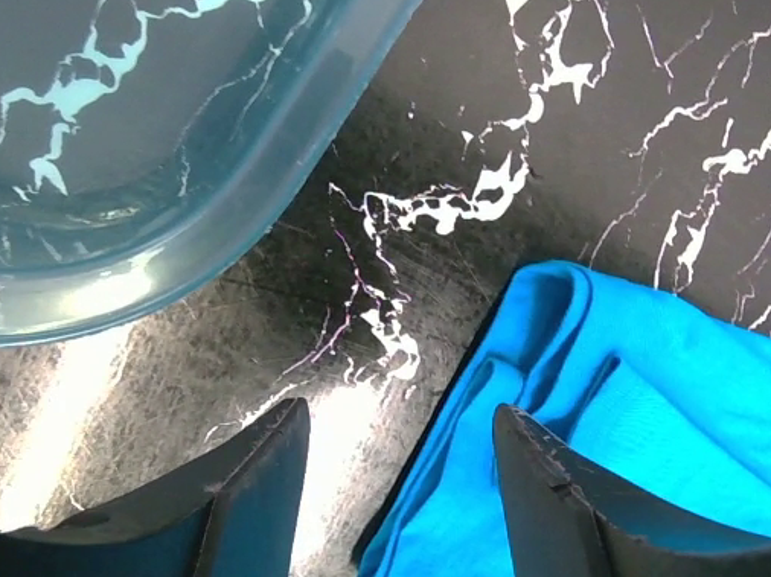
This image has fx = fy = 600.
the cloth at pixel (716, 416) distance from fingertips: 17.3 cm
